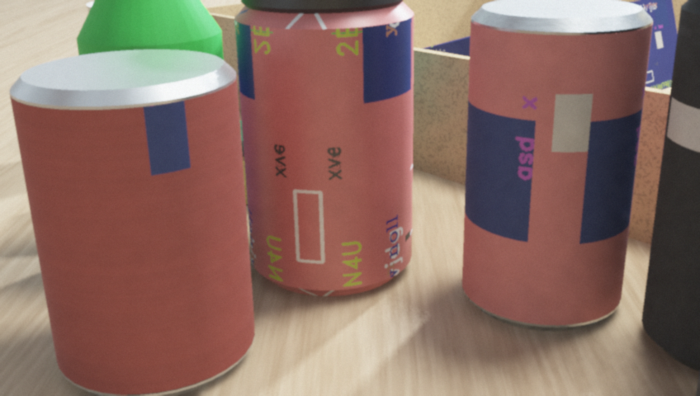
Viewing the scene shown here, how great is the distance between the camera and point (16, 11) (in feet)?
4.12

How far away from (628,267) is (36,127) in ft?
0.85

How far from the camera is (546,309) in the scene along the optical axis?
30.7cm

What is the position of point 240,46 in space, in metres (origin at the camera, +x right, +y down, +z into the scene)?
(-0.044, -0.061, 0.322)

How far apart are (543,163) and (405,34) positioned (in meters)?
0.08

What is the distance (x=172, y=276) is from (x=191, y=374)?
39mm

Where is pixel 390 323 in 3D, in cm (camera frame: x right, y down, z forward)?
(1.7, 5.1, 32.3)

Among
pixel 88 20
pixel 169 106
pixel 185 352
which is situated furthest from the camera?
pixel 88 20

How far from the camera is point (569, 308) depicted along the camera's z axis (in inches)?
12.08

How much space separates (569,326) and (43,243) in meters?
0.20

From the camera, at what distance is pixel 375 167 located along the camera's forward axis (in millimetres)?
325

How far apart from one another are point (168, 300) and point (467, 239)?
126mm

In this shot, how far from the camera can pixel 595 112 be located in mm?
280

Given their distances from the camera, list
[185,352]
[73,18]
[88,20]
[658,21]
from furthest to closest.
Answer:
[73,18] → [658,21] → [88,20] → [185,352]

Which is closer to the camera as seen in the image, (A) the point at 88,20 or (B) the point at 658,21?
(A) the point at 88,20

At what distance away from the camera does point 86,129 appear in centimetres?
23.8

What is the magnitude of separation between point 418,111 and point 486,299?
0.19 metres

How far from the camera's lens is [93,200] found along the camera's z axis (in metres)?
0.25

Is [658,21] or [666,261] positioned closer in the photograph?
[666,261]

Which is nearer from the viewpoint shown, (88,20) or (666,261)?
(666,261)

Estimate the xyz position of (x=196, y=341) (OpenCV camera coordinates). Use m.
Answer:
(-0.052, 0.049, 0.272)

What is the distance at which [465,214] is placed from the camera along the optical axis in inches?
12.86

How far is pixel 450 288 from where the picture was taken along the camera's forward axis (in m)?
0.35
